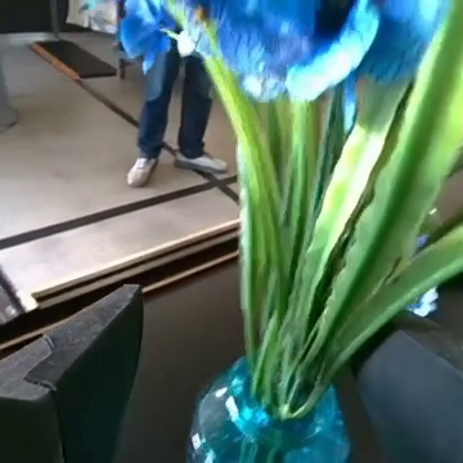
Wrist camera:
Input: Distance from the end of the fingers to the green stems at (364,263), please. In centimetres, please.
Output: 3.9cm
